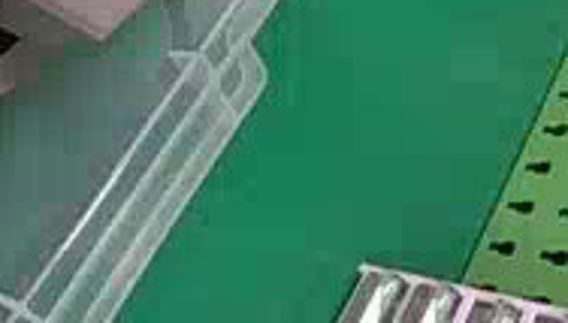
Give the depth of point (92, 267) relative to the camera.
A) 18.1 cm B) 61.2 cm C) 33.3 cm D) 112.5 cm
A
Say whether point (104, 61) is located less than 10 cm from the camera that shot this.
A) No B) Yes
A
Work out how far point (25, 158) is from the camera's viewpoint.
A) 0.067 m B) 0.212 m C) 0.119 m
B
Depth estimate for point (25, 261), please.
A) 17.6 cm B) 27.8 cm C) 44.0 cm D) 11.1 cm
A
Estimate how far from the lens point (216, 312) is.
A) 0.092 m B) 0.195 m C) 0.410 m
C
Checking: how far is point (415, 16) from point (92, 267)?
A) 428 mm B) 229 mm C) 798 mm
A
